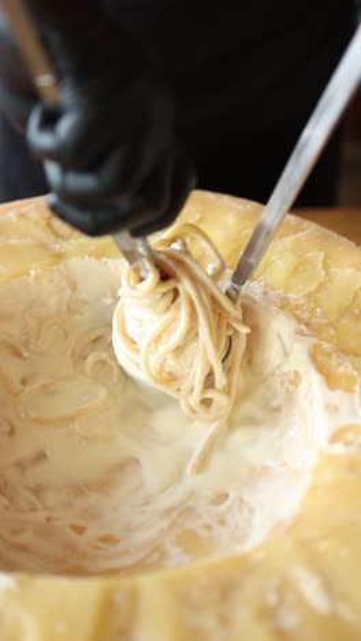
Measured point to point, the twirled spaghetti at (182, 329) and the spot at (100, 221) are 0.132 meters apart.
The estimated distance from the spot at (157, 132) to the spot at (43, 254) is 0.233 meters.
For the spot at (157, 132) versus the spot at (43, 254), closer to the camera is the spot at (157, 132).
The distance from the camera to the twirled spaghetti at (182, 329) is 0.686 meters.
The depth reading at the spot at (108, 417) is 0.723 meters.
